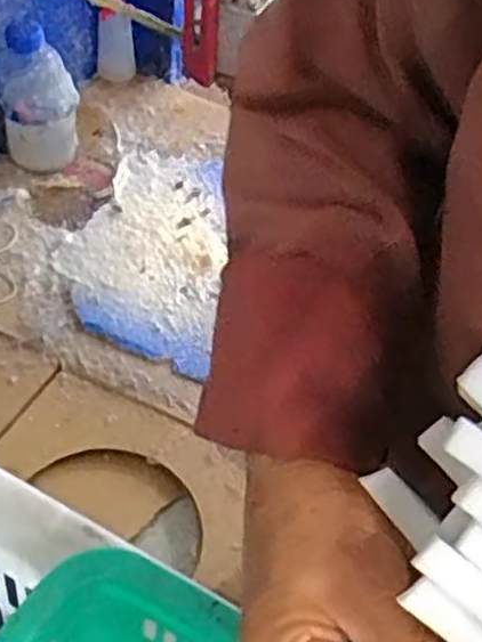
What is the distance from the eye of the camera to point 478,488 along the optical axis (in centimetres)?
27.4

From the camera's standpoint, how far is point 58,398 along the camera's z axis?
0.715m

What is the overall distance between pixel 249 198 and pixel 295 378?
0.336ft

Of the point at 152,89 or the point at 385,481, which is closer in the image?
the point at 385,481

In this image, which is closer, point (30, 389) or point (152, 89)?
point (30, 389)

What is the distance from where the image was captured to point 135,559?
1.582 ft

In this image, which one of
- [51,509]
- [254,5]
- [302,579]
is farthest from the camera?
[254,5]

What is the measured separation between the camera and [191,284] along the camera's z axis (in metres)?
0.816

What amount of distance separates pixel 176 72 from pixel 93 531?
28.01 inches

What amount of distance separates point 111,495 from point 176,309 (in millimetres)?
205

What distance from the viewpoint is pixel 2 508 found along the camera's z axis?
529 millimetres

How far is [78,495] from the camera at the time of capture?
0.662 m

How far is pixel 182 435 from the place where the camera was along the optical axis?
0.703 metres

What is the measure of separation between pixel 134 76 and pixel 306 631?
35.33 inches

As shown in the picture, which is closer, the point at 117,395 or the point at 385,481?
the point at 385,481

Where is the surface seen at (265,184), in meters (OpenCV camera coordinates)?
(0.012, -0.067, 0.383)

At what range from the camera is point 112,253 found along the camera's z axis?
83.0cm

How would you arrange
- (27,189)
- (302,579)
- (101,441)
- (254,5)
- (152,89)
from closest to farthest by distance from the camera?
(302,579)
(254,5)
(101,441)
(27,189)
(152,89)

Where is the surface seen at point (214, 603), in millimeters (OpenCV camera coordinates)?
(-16, 158, 469)

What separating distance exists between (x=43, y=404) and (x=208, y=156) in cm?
39.3

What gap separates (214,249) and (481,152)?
0.589 metres

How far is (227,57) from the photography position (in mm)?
637

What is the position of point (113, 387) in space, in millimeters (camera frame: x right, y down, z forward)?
(-117, 60, 731)
